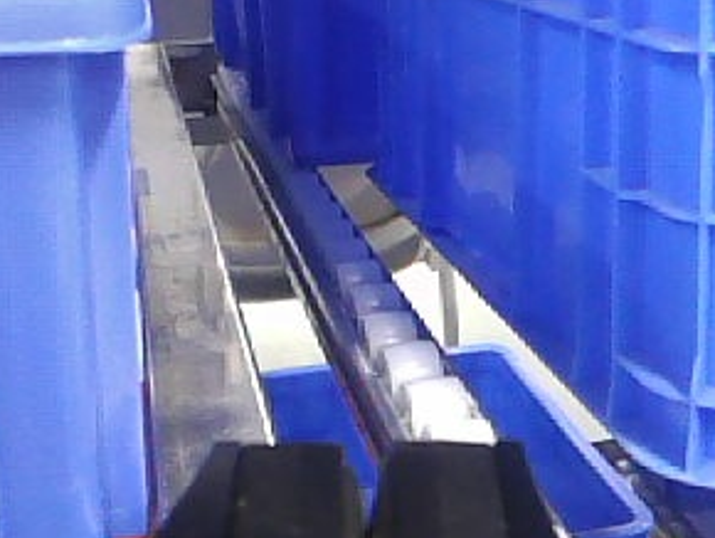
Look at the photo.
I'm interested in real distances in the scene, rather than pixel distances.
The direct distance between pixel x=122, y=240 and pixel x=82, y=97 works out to 33 millimetres.
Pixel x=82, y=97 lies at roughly 268 millimetres from the camera.
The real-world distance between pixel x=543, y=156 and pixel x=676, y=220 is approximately 94 millimetres.
